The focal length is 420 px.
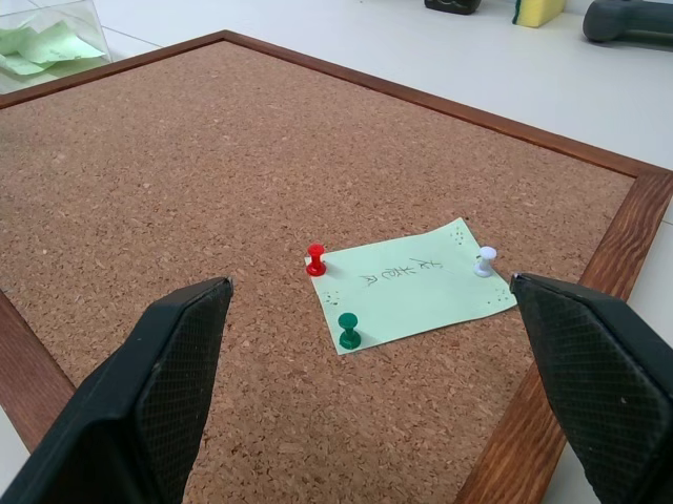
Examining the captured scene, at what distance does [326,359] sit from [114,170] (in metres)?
0.169

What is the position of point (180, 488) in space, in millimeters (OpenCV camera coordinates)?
(-26, 41, 70)

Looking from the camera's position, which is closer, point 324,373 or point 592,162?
point 324,373

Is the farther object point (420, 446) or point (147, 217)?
point (147, 217)

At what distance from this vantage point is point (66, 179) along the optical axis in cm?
22.4

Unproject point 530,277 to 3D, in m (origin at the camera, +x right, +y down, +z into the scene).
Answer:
(0.045, 0.006, 0.093)

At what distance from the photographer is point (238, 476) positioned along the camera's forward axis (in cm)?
11.7

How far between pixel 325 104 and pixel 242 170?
0.097 meters

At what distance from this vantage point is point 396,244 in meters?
0.187

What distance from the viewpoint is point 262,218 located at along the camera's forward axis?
0.655 ft

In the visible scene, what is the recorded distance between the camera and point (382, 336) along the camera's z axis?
0.151m

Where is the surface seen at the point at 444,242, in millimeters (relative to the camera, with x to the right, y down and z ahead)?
(51, -4, 188)

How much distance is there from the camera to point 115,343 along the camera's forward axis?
14.9 centimetres

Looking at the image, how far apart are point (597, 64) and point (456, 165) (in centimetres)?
27.0

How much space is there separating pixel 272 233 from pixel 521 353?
0.114m

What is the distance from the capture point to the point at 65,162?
236 mm

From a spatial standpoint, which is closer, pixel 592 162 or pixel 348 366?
pixel 348 366

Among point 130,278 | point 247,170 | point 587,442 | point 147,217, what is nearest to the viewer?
point 587,442

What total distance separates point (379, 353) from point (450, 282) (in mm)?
46

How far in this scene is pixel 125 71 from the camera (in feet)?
1.112

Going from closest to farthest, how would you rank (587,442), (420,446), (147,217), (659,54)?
(587,442) < (420,446) < (147,217) < (659,54)

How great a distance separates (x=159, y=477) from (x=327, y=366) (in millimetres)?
84

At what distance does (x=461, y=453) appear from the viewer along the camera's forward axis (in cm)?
12.2
